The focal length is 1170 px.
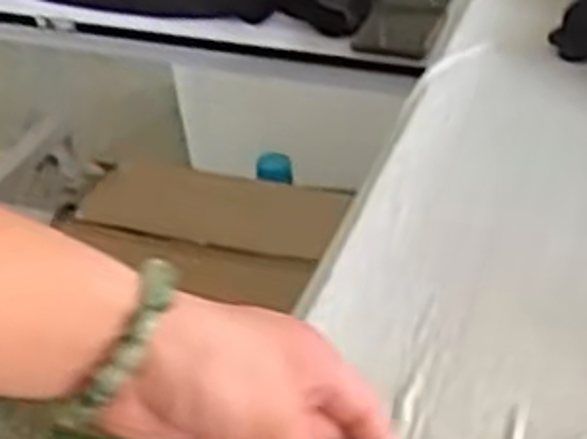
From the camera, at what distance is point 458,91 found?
0.914 m

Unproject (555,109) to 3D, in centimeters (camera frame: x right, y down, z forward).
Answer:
(20.1, -8.4, 88.5)

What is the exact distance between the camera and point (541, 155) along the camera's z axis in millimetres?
838

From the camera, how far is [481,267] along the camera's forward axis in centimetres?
74.1

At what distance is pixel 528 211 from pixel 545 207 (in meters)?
0.012

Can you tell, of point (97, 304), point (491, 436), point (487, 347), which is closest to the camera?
point (97, 304)

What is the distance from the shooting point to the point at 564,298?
2.317 ft

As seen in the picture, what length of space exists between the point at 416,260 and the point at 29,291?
0.343m

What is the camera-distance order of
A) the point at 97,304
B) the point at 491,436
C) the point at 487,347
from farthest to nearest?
the point at 487,347
the point at 491,436
the point at 97,304

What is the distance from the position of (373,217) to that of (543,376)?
0.183 meters

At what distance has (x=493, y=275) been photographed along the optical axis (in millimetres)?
739

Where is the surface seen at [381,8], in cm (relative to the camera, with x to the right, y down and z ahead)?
(9.8, -23.5, 129.2)

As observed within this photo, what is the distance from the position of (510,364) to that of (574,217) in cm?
16.6

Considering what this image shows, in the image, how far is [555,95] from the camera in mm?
902

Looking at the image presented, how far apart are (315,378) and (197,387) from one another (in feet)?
0.207

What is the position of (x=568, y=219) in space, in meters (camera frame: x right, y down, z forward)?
(0.186, 0.000, 0.780)

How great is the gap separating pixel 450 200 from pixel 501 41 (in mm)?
213

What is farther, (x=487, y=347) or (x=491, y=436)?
(x=487, y=347)

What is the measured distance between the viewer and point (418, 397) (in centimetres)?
64.4

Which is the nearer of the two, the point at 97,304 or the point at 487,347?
the point at 97,304

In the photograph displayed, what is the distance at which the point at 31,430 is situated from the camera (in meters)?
1.870

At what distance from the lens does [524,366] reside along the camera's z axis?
650 millimetres
